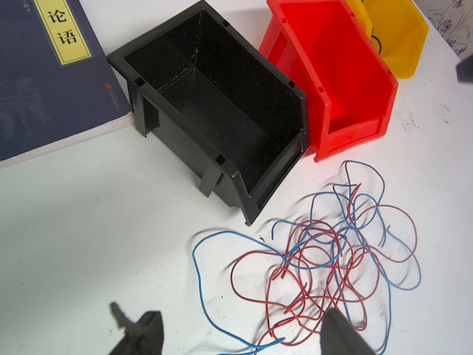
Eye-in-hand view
Swiping the dark blue book away from the gripper: right or left, from the camera's view? Answer: left
From the wrist camera's view, which side of the dark blue book faces away from the gripper: left or right? Answer: left
